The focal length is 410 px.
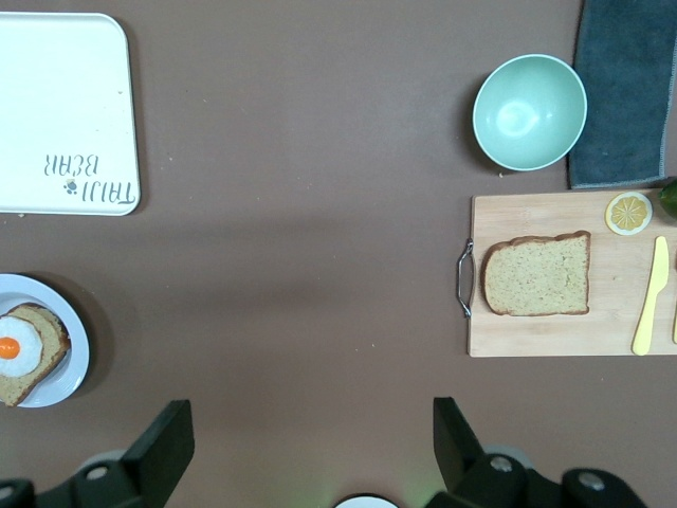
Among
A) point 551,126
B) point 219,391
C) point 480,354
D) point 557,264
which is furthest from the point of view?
point 219,391

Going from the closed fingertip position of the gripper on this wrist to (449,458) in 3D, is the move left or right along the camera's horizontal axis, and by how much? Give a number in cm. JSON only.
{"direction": "right", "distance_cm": 4.4}

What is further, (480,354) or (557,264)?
(480,354)

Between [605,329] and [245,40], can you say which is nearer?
[245,40]

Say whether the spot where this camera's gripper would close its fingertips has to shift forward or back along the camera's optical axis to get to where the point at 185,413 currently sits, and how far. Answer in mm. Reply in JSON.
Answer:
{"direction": "back", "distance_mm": 19}

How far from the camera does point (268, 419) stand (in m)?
0.652

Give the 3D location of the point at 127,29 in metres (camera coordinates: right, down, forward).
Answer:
(-0.283, -0.300, 0.537)

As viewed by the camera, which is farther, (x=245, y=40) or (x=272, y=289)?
(x=272, y=289)

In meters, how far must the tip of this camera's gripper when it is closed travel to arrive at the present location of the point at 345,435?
0.536

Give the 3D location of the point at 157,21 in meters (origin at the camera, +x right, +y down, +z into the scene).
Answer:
(-0.242, -0.308, 0.534)

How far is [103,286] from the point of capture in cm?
62.1

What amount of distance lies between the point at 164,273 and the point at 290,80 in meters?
0.332

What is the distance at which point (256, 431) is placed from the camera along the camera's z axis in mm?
658

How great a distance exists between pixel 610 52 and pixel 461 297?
36.4 cm

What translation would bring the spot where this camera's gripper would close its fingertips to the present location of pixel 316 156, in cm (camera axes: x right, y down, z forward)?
(-2.2, -19.6, 39.5)

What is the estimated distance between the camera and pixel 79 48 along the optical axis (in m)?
0.545

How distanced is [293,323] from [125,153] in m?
0.340

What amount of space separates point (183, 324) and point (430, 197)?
1.355 feet

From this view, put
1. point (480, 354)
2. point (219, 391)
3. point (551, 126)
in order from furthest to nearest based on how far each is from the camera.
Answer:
point (219, 391)
point (480, 354)
point (551, 126)

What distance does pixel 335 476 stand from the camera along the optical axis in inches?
26.28

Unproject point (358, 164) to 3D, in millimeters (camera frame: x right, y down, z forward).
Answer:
(23, -124, 558)

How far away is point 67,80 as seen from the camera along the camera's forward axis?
1.823ft

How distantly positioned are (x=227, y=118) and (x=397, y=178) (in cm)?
24.5

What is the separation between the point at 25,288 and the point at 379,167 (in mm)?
545

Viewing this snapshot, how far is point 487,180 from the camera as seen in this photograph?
0.554 m

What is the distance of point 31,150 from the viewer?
1.904ft

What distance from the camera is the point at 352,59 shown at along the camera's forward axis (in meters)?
0.530
